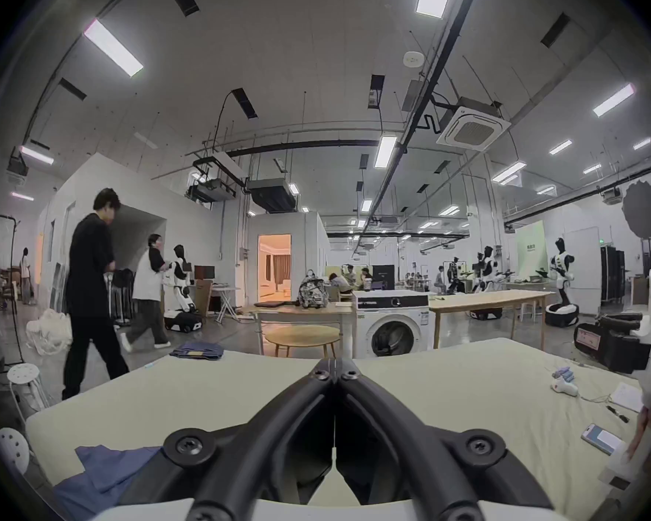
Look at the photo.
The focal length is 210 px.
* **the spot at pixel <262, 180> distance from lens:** 5.24 m
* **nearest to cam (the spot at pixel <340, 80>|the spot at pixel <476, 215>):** The spot at pixel <340, 80>
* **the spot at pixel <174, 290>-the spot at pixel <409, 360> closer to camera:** The spot at pixel <409, 360>
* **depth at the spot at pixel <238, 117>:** 4.68 m
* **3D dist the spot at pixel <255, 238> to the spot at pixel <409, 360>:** 6.59 m
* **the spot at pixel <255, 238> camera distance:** 6.79 m
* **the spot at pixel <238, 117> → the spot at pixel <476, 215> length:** 7.84 m
